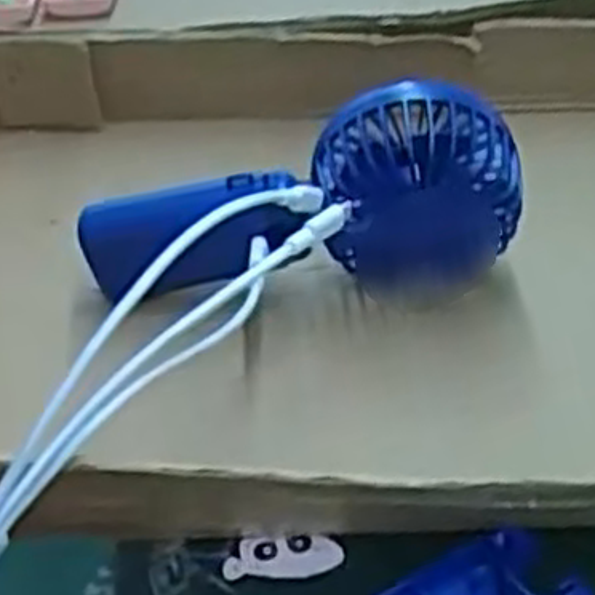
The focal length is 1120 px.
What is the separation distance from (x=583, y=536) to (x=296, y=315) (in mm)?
168

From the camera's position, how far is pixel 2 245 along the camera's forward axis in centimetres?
59.3

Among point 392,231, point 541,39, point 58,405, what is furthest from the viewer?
point 541,39

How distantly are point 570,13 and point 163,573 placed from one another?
37.2cm

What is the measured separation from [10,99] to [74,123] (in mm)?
34

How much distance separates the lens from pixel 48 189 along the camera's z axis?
1.962 feet

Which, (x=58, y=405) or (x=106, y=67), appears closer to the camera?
(x=58, y=405)

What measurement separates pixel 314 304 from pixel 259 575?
0.14m

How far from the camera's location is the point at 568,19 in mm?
575

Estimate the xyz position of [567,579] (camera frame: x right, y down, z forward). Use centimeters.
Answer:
(8.8, 9.2, 36.3)

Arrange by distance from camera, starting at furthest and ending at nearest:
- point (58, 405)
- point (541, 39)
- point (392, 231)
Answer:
1. point (541, 39)
2. point (392, 231)
3. point (58, 405)

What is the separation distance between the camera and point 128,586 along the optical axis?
127.3 centimetres

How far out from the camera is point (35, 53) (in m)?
0.57

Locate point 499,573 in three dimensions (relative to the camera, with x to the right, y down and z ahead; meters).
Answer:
(0.066, 0.091, 0.366)

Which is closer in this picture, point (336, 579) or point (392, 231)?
point (336, 579)

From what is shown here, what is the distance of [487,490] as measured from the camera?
0.35m

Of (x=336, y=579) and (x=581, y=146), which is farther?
(x=581, y=146)

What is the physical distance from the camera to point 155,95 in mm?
588

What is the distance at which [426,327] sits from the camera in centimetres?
49.0

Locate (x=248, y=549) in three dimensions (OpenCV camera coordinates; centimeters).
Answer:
(-1.7, 8.7, 39.1)

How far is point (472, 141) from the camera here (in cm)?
45.0

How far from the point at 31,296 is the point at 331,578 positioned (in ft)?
0.96
